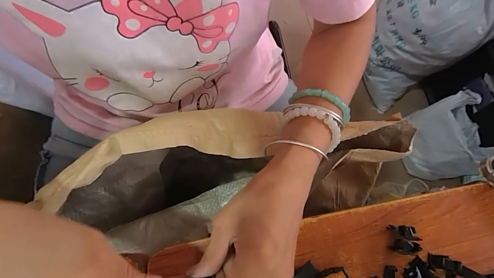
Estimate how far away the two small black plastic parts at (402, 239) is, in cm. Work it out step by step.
Opposite edges: (388, 247), (422, 248)
Actual span ~ 3.0 cm
Span in the image = sqrt((422 - 388)**2 + (248 - 247)**2) = 34 px
Focal length ~ 260 px
Distance from the camera = focal length * actual span / span in the image = 260 * 3.0 / 34 = 22.9 cm
